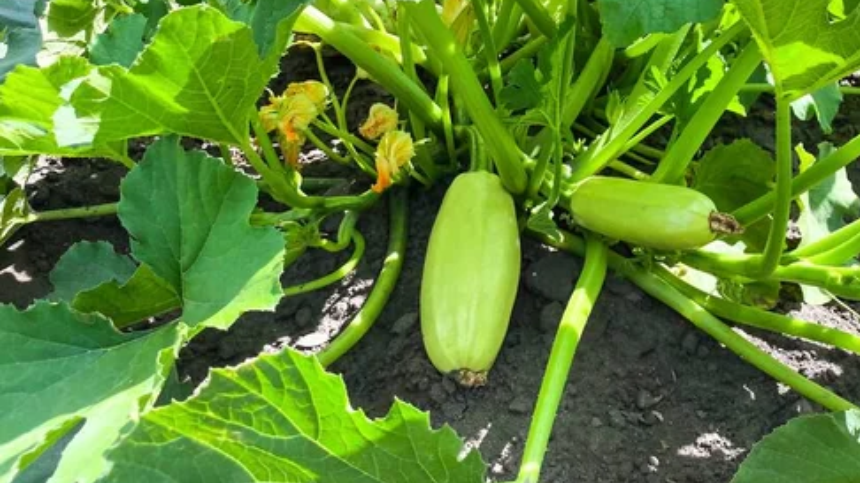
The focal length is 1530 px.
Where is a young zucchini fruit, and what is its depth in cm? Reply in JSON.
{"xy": [471, 276], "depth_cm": 128.8}
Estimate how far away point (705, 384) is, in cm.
132.4
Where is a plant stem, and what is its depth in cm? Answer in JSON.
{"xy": [563, 358], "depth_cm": 119.8}
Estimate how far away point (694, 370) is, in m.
1.33
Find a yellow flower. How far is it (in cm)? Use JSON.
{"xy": [294, 115], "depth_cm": 137.5}
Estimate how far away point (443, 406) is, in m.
1.28
